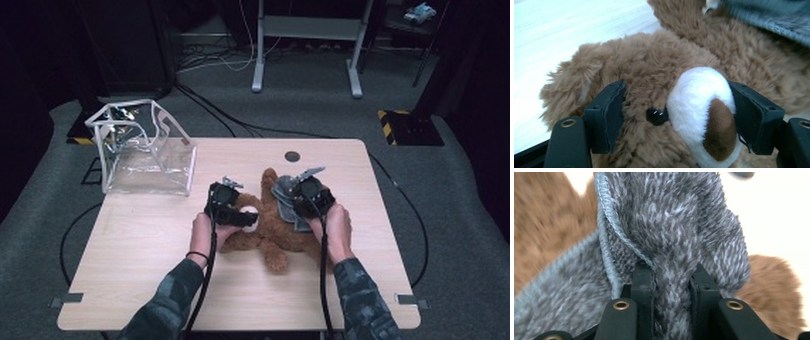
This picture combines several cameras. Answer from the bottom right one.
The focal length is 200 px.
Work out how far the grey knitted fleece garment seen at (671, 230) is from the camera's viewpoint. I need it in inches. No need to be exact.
4 in.

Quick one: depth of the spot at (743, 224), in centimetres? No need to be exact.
26 cm.

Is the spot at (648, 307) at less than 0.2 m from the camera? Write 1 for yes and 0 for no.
1

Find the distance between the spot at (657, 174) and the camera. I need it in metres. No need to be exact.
0.09 m.

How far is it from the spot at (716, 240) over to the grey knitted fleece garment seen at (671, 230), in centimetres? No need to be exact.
4 cm.

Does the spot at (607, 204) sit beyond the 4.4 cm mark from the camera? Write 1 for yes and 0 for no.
1

